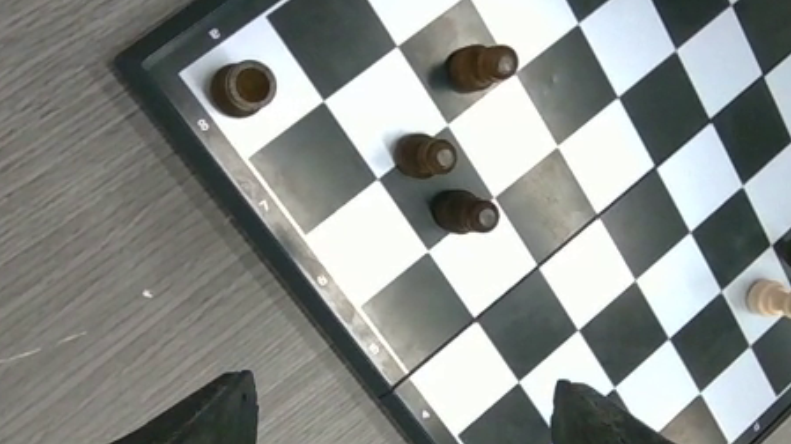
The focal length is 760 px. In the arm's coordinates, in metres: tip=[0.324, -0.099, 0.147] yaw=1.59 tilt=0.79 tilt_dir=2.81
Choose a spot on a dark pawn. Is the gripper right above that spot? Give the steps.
Dark pawn: at (478, 66)
Where the gripper would land: (281, 299)
Offset right in the image ≈ 0.061 m
Offset up in the image ≈ 0.080 m
Image right, in the arm's axes = (cos(yaw), sin(yaw)) = (cos(1.59), sin(1.59)) = (-0.019, 1.000)
Image up, in the arm's axes = (-sin(yaw), cos(yaw)) = (-1.000, -0.019)
Move = offset right × image right + offset up × image up = 0.061 × (-0.019, 1.000) + 0.080 × (-1.000, -0.019) = (-0.081, 0.059) m
New position = tip + move = (0.324, -0.099) + (-0.081, 0.059) = (0.243, -0.040) m
Length of the move = √((-0.081)² + 0.059²) = 0.100 m
Lined up (within 0.02 m)? 0.100 ≥ 0.02, so no
